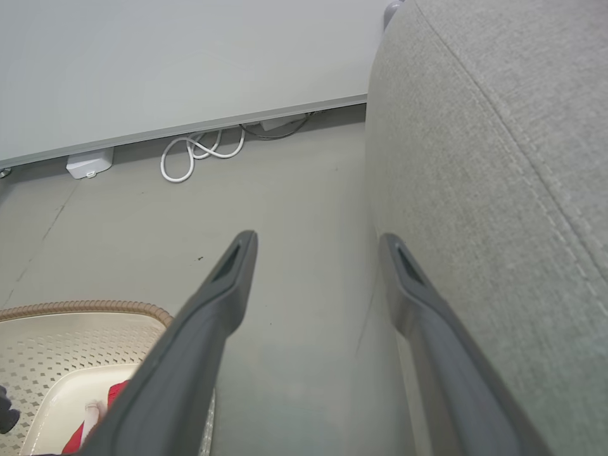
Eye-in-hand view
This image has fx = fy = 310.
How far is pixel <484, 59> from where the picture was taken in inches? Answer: ~6.3 in
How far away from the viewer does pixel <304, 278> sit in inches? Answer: ~18.9 in
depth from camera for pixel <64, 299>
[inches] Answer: ~20.8 in
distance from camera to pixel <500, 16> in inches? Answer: ~6.8 in
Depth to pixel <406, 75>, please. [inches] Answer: ~8.7 in
